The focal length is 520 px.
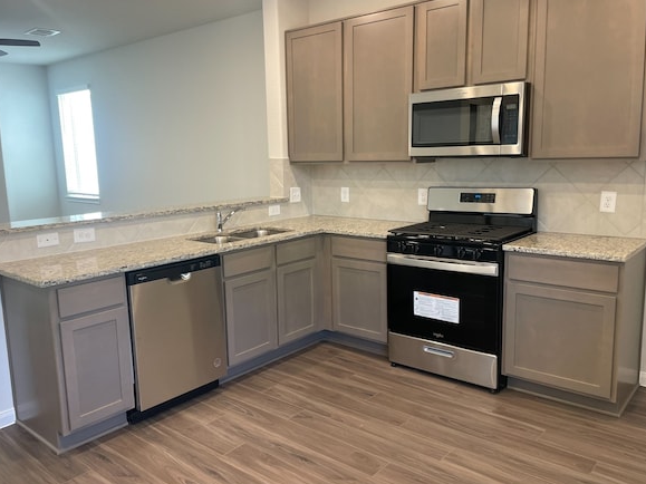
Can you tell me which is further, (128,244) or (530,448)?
(128,244)

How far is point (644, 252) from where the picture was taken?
2.90 metres

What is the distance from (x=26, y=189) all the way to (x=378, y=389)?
6607 mm

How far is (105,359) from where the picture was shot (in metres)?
2.58

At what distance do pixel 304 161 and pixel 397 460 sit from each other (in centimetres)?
244

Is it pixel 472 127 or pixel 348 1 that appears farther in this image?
pixel 348 1

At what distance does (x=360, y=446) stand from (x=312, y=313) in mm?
1358

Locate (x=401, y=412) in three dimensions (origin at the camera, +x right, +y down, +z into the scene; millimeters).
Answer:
(429, 933, 2856)

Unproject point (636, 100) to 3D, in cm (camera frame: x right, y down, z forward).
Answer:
(158, -71, 260)

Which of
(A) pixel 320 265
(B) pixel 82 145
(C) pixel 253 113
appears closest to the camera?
(A) pixel 320 265

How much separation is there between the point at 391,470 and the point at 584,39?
7.80 ft

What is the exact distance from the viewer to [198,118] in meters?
5.36

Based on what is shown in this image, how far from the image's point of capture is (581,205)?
3090 mm

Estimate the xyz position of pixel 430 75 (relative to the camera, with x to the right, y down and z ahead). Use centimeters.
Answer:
(69, -107, 330)

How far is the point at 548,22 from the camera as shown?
2.80m

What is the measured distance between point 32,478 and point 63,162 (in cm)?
634

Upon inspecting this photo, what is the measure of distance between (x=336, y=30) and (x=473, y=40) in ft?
3.63

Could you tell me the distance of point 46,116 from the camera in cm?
761

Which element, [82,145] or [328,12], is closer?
[328,12]

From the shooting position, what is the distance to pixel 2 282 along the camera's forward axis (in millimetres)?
2661

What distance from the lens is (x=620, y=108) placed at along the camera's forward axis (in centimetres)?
264

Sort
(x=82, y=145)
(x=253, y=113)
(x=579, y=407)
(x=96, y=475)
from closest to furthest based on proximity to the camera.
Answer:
(x=96, y=475)
(x=579, y=407)
(x=253, y=113)
(x=82, y=145)

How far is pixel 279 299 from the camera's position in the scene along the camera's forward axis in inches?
138
